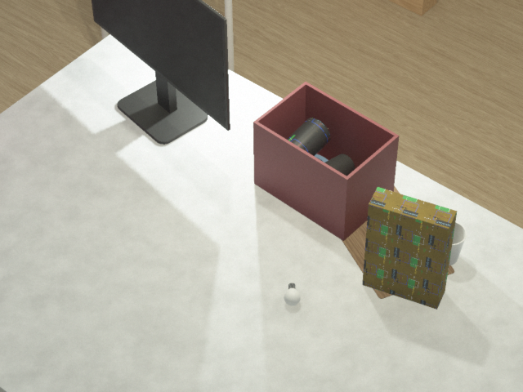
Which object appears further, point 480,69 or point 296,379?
point 480,69

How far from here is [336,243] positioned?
324.5 cm

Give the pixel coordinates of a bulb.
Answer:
(292, 296)

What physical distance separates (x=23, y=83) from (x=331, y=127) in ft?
6.304

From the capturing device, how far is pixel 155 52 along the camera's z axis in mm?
3421

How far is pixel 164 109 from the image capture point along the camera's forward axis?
3569 millimetres

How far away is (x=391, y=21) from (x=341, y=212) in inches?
83.89

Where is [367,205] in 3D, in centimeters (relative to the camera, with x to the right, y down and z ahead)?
(26.3, 2.3, 325.1)

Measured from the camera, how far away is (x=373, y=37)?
5.093m

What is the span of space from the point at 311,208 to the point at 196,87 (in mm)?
430

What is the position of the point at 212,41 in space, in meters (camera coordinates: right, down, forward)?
(-0.117, -0.373, 3.149)

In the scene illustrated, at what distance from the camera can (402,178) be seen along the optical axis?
133.81 inches

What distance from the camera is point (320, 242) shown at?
127.86 inches

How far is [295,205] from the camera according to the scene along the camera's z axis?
3309mm

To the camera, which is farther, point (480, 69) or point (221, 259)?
point (480, 69)

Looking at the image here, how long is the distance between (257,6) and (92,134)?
1867 millimetres

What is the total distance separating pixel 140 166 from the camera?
3435mm

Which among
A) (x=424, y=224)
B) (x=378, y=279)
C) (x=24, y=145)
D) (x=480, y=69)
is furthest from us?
(x=480, y=69)
